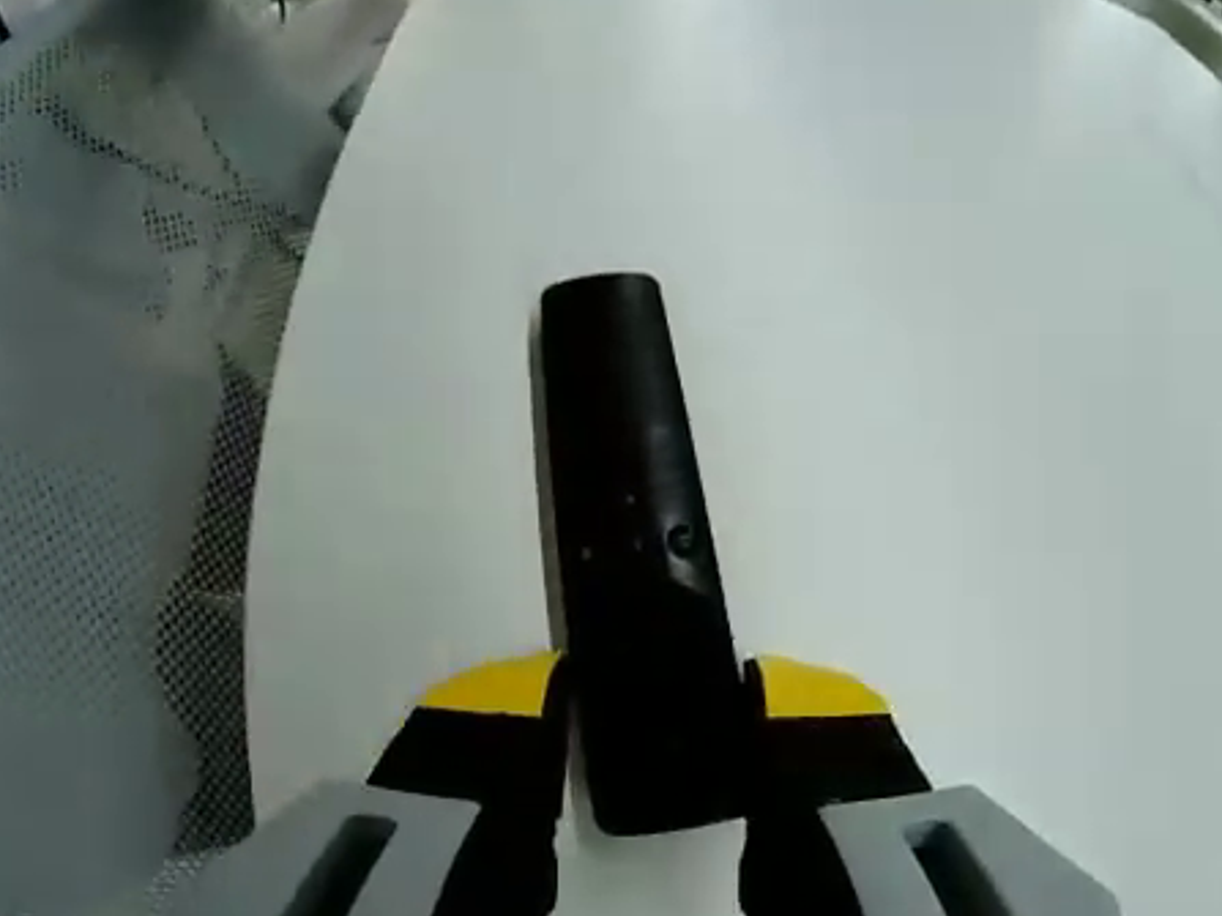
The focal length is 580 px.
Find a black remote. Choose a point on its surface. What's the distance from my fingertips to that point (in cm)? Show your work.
Where the fingertips would meet: at (696, 610), depth: about 12.8 cm
Black remote: at (649, 627), depth: about 11.6 cm
Ahead = object depth - fingertip depth = 11.6 - 12.8 = -1.2 cm
Right of the fingertips: about -1.1 cm
Down from the fingertips: about -0.1 cm
Distance = sqrt(ahead^2 + right^2 + down^2) = sqrt((-1.2)^2 + (-1.1)^2 + (-0.1)^2) = 1.6 cm
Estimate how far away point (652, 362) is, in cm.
15.3
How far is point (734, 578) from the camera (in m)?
0.146
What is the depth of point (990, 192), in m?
0.234
